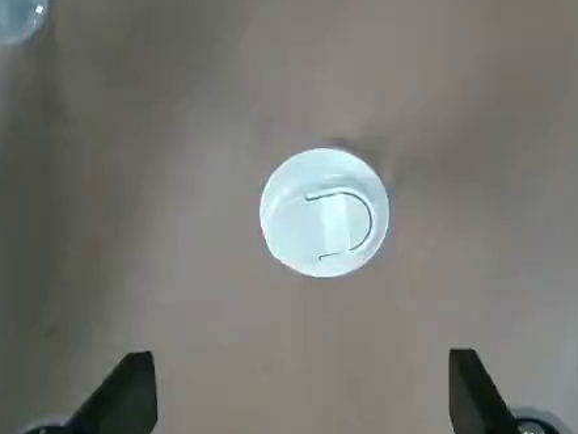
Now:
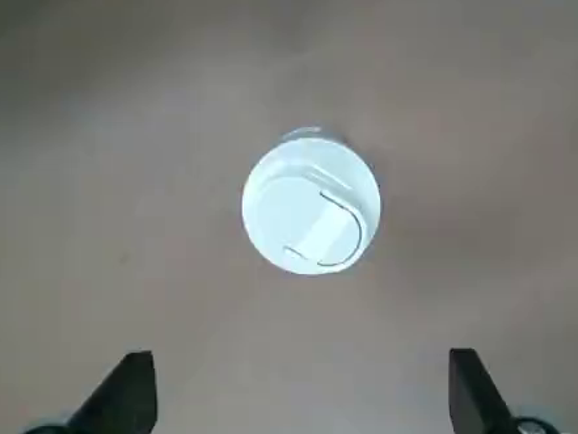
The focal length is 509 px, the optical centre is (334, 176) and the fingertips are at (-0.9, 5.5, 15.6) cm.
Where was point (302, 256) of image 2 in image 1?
[336, 253]
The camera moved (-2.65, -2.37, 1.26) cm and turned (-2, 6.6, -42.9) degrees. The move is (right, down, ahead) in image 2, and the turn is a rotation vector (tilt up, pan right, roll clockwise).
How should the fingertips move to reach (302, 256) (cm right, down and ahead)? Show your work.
In image 1: (336, 253)
Lens distortion: small
Without the rotation = (336, 253) rotated by (2, -6.6, 42.9) degrees = (235, 197)
Parallax in x = 235 - 302 = -67 px
Pixels from centre = 235 - 334 = -99 px
Depth = (focal length * move right - pixels from centre * move ahead) / parallax = (509 * (-2.65) - (-99) * 1.26) / (-67) = (-1348.85 - (-124.74)) / (-67) = -1224.11 / (-67) = 18.3 cm
Right of the camera = (x - centre x) * depth / focal length = (302 - 334) * 18.3 / 509 = -1.2 cm
Down from the camera = (y - centre y) * depth / focal length = (256 - 176) * 18.3 / 509 = 2.9 cm
Offset = (right, down, depth) - fingertips = (-1.2, 2.9, 18.3) - (-0.9, 5.5, 15.6) = (-0.3, -2.6, 2.7) cm
Is that point where the fingertips would close? no
